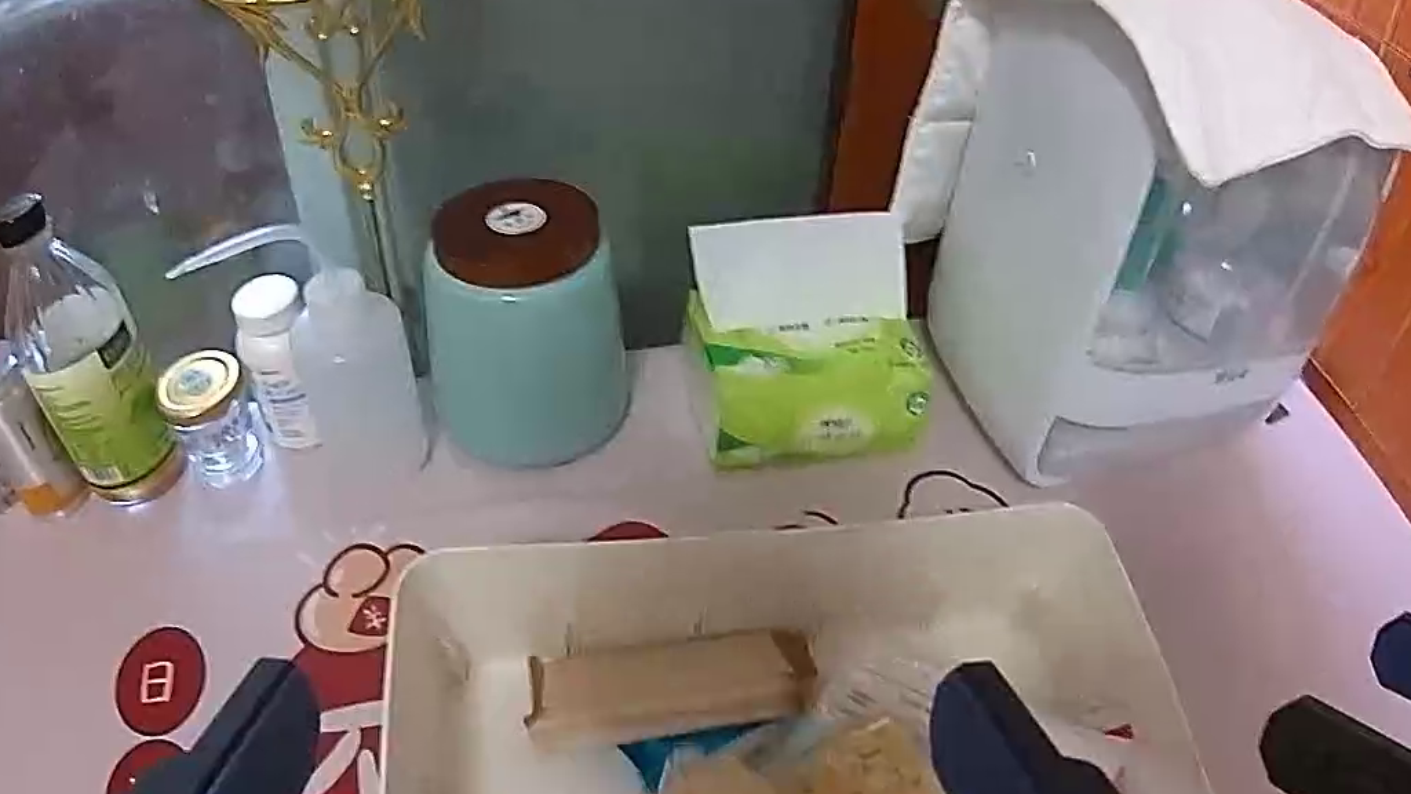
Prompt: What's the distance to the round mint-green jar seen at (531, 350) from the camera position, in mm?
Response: ~424 mm.

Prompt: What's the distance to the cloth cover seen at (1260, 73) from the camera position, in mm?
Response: ~278 mm.

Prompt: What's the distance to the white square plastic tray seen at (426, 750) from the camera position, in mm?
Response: ~322 mm.

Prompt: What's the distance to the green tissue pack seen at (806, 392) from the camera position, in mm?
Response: ~449 mm.

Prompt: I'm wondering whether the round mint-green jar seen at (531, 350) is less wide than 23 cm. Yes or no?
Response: Yes.

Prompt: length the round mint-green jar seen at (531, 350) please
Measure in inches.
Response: ~6.3 in.

